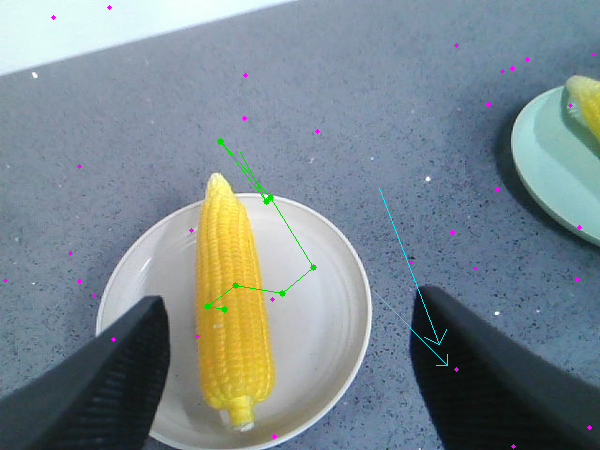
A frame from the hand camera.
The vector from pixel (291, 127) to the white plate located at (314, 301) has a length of 199 millimetres.
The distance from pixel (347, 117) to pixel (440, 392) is 406 millimetres.
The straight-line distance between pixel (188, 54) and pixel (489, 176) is 369 millimetres.
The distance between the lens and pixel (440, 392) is 102 millimetres.
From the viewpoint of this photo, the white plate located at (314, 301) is 354 millimetres away.
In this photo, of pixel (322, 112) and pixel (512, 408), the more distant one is pixel (322, 112).
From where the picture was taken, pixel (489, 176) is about 424 millimetres away.
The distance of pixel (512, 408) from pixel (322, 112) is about 436 millimetres.
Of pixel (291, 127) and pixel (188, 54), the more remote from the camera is pixel (188, 54).
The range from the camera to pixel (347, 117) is 484 millimetres.
